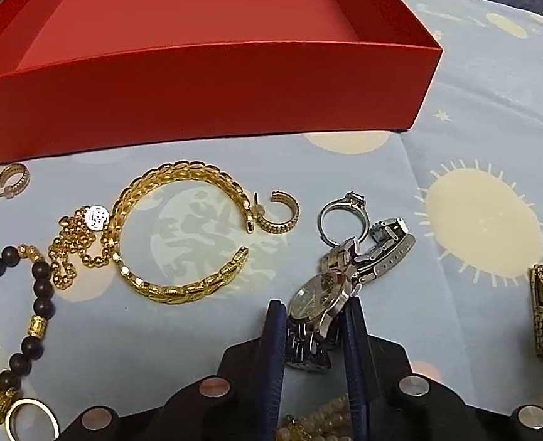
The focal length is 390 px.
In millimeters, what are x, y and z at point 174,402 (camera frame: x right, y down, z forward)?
(-21, 38, 73)

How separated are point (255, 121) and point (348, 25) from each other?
0.442ft

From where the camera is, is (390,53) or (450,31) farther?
(450,31)

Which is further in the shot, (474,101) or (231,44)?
(474,101)

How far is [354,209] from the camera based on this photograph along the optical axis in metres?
0.155

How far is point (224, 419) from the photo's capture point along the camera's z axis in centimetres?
7.3

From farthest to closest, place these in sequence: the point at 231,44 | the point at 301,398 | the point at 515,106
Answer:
the point at 515,106 > the point at 231,44 > the point at 301,398

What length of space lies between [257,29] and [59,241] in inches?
7.13

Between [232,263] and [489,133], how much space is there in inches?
6.35

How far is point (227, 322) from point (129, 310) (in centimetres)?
3.5

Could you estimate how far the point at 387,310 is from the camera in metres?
0.132

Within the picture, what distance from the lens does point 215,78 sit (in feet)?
0.481

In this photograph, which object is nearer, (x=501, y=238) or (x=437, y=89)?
(x=501, y=238)

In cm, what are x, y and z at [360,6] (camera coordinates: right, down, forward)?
(5.5, -14.2, 22.6)

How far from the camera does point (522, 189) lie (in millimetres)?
170

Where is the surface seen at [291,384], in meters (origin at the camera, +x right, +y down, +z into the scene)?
(0.005, 0.052, 0.116)

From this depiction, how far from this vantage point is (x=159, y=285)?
131 mm

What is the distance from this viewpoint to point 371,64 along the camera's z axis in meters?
0.149

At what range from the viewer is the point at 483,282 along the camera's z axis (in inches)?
5.46

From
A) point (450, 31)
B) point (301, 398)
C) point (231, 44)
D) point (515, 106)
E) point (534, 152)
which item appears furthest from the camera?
point (450, 31)

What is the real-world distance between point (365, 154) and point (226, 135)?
64 mm

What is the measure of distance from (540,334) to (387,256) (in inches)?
2.85

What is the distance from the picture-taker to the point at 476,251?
14.7cm
